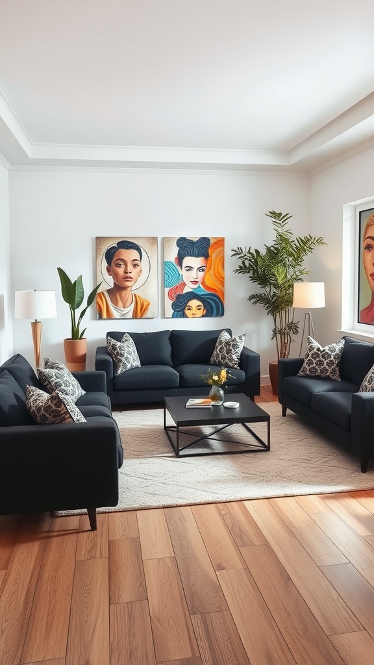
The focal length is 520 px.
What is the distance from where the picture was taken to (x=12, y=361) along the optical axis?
401 cm

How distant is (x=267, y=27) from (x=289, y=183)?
381 cm

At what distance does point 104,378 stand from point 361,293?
311cm

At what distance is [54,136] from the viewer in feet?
18.2

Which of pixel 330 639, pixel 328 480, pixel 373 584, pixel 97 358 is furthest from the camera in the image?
pixel 97 358

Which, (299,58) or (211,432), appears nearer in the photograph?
(299,58)

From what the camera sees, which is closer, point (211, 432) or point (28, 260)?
point (211, 432)

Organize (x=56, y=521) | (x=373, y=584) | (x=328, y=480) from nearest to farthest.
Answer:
(x=373, y=584) → (x=56, y=521) → (x=328, y=480)

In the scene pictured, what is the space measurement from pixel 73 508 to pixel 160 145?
14.3 ft

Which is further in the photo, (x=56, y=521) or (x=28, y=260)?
(x=28, y=260)

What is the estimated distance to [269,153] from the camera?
632 centimetres

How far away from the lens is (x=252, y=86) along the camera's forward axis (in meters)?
4.15

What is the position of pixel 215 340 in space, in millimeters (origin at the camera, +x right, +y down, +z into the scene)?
(346, 97, 6270)

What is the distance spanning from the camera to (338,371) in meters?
5.04

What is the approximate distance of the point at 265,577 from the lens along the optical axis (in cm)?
246

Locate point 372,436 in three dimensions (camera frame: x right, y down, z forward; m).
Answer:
(1.32, 0.74, 3.73)

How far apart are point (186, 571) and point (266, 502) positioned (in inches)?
36.8

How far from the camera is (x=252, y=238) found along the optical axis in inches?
269

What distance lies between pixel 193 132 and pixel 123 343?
2381 millimetres

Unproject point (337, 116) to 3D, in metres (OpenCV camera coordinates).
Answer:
(1.43, -2.05, 4.98)

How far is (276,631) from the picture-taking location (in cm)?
207

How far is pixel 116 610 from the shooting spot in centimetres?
222

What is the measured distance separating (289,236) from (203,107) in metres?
2.55
